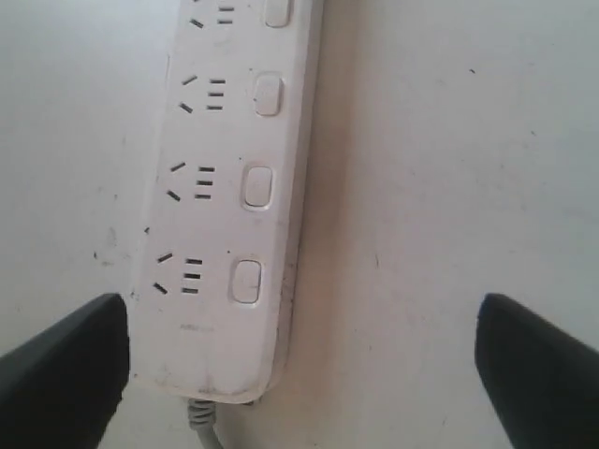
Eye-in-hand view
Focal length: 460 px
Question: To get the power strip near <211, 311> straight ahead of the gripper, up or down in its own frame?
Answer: down

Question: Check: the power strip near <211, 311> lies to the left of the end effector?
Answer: yes

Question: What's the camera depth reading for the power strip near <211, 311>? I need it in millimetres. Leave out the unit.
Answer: 196

